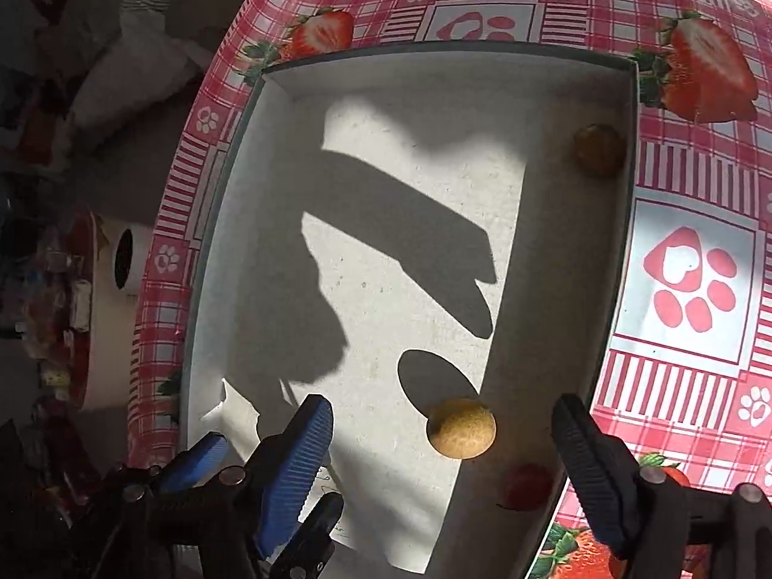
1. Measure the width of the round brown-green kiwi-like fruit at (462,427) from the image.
28mm
